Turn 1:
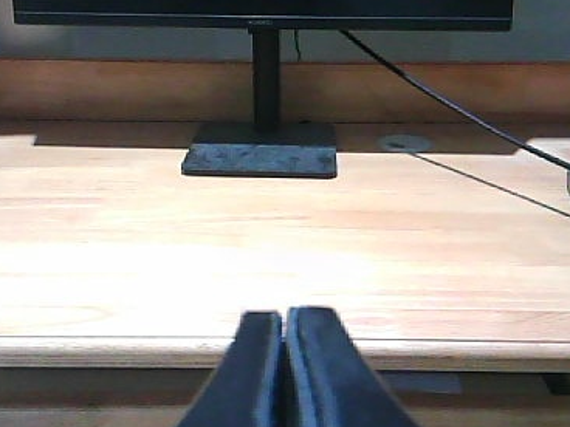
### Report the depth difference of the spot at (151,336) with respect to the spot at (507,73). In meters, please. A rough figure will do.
-0.46 m

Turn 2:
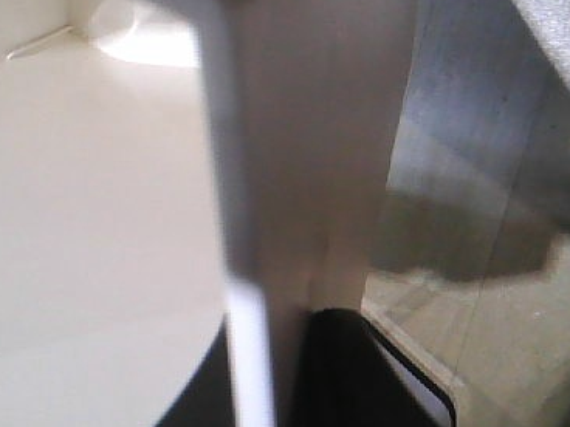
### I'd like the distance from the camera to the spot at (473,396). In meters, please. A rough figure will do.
0.74 m

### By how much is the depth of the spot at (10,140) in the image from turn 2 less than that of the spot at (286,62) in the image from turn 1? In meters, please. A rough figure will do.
0.60 m

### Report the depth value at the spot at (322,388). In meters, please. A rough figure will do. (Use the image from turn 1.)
0.09 m

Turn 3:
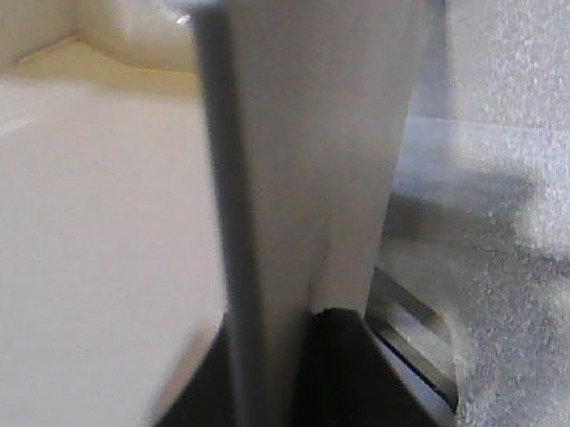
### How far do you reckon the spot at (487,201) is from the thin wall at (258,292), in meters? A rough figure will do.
0.72 m

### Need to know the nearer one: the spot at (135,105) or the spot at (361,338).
the spot at (361,338)

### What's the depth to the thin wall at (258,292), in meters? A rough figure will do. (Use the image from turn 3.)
0.08 m

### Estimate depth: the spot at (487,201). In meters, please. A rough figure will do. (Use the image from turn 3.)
0.77 m

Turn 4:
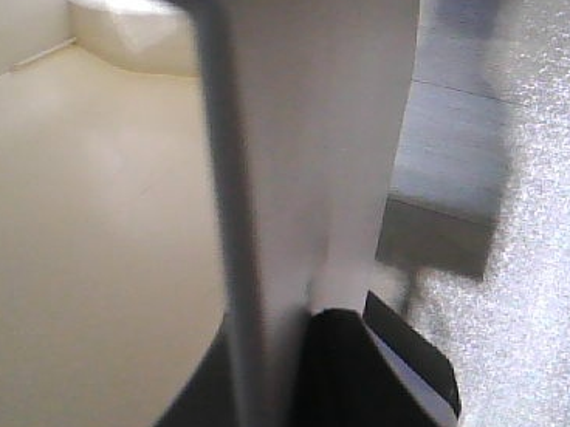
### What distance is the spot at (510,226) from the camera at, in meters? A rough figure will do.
0.78 m

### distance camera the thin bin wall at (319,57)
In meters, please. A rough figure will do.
0.11 m

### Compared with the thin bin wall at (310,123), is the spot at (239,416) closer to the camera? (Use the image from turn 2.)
yes

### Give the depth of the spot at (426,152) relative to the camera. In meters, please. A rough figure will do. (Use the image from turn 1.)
0.93 m

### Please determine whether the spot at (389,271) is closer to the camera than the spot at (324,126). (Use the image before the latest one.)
no

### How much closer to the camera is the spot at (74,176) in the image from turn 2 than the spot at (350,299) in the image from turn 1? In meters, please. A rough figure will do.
0.24 m

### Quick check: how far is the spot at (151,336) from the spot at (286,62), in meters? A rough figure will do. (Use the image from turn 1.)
0.54 m

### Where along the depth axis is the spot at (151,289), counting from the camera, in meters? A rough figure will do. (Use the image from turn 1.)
0.62 m

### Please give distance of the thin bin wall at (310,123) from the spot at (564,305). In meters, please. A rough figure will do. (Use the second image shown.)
0.63 m

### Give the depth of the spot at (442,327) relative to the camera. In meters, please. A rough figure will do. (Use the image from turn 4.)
0.81 m

